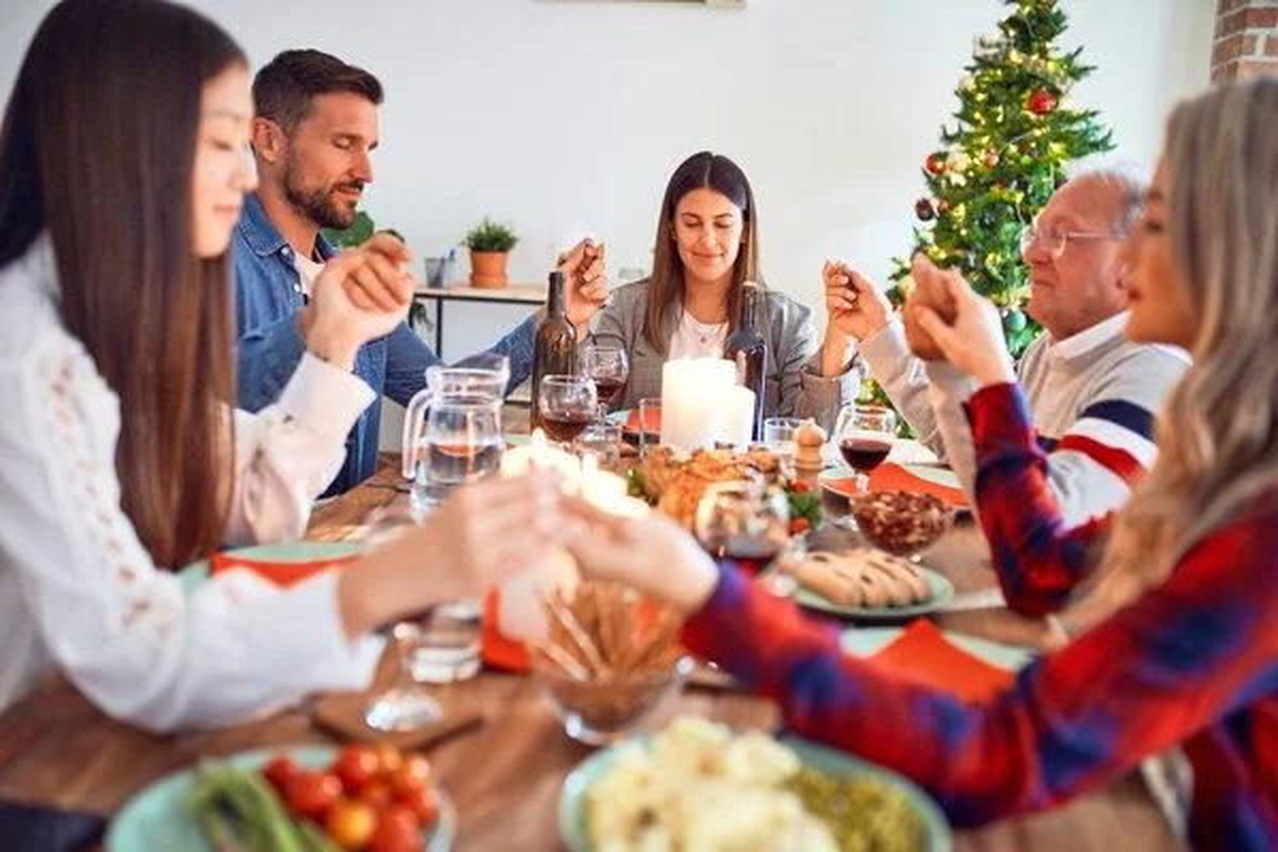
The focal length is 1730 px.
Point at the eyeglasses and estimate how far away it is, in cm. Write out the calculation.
Pixel: (1055, 239)
Edges: (1021, 241), (1125, 235)
Span in the image = √((1125 - 1021)² + (241 - 235)²) = 104 px
Real span ≈ 14.9 cm
Distance from the camera = focal length × real span / span in the image = 1730 × 14.9 / 104 = 247.9 cm
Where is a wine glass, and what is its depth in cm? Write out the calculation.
Pixel: (746, 529)
Edges: (712, 484), (793, 593)
Span in the image = √((793 - 712)² + (593 - 484)²) = 136 px
Real span ≈ 13.9 cm
Distance from the camera = focal length × real span / span in the image = 1730 × 13.9 / 136 = 176.8 cm
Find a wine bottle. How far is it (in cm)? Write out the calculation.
Pixel: (552, 341)
Edges: (537, 427), (563, 273)
Span in the image = √((563 - 537)² + (427 - 273)²) = 156 px
Real span ≈ 24.4 cm
Distance from the camera = focal length × real span / span in the image = 1730 × 24.4 / 156 = 270.6 cm
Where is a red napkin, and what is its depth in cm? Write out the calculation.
Pixel: (275, 567)
Edges: (209, 567), (356, 559)
Span in the image = √((356 - 209)² + (567 - 559)²) = 147 px
Real span ≈ 15.3 cm
Distance from the camera = focal length × real span / span in the image = 1730 × 15.3 / 147 = 180.1 cm
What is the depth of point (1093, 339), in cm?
242.4
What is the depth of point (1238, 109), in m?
1.48
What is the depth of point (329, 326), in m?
2.15
